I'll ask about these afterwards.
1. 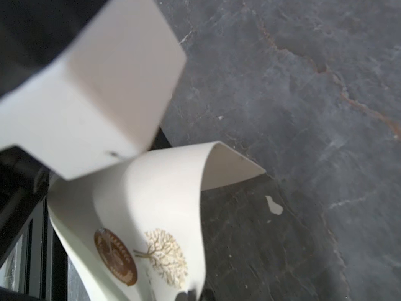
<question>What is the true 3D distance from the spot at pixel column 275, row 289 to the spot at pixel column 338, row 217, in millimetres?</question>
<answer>45</answer>
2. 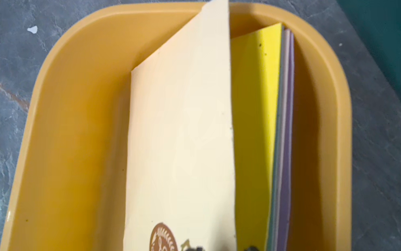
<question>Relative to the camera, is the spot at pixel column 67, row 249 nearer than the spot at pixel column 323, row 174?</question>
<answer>Nope</answer>
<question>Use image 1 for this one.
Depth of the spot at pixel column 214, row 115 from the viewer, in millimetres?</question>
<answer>177</answer>
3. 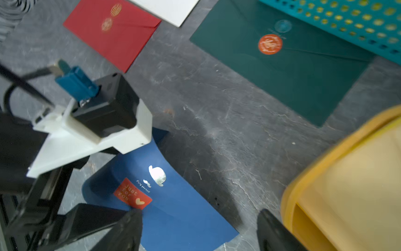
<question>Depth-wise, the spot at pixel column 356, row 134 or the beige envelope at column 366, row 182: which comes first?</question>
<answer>spot at pixel column 356, row 134</answer>
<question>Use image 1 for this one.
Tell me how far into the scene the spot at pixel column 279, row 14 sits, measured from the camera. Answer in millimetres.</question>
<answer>170</answer>
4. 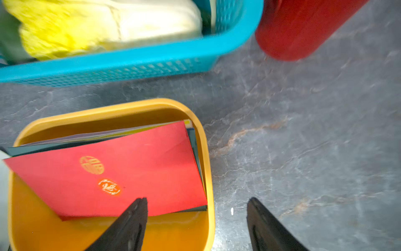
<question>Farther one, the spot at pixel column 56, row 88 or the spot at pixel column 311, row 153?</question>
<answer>spot at pixel column 56, row 88</answer>
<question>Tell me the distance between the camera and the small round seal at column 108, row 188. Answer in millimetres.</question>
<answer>165</answer>
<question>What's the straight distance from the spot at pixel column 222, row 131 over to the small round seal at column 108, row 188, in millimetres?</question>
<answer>157</answer>
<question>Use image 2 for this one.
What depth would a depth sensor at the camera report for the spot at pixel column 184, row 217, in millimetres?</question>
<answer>133</answer>
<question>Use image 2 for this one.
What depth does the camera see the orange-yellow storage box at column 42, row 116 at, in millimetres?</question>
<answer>161</answer>
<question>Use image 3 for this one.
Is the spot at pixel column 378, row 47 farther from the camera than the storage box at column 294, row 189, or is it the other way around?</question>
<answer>spot at pixel column 378, row 47</answer>
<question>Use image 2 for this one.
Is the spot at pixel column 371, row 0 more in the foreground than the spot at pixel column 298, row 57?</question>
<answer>Nope</answer>
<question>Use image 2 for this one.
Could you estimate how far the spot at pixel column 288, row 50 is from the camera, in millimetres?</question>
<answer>121</answer>
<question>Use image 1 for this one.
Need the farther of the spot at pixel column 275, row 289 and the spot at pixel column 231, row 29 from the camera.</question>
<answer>spot at pixel column 231, row 29</answer>
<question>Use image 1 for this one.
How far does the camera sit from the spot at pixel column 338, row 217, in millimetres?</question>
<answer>121</answer>
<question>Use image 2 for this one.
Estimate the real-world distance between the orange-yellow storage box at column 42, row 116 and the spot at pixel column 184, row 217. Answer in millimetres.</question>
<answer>98</answer>
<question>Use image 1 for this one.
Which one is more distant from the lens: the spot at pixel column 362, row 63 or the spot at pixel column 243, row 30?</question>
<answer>spot at pixel column 243, row 30</answer>
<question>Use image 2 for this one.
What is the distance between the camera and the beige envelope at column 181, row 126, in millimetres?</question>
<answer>145</answer>
